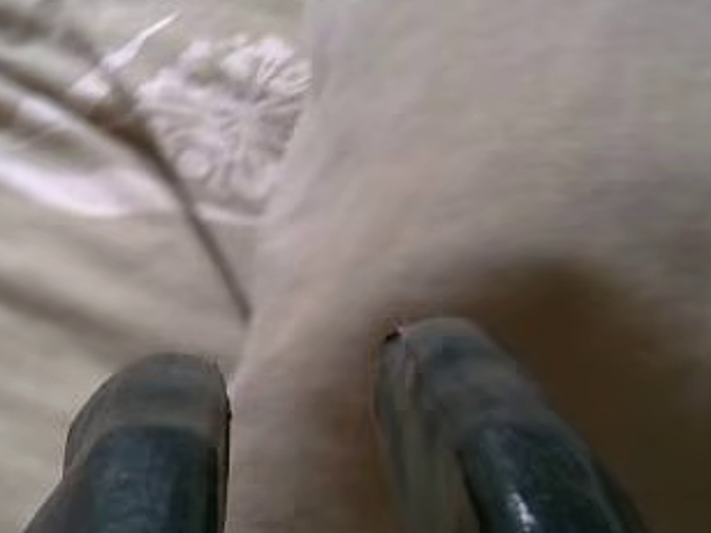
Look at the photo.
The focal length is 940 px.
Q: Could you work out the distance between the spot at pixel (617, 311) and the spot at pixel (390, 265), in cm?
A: 3.6cm.
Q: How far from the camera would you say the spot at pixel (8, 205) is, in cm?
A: 28.1cm.
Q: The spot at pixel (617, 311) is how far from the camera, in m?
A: 0.144m.
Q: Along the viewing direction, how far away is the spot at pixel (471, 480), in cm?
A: 6.9cm.
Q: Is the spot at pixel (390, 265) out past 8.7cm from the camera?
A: Yes.
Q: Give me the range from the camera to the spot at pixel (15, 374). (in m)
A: 0.253m.
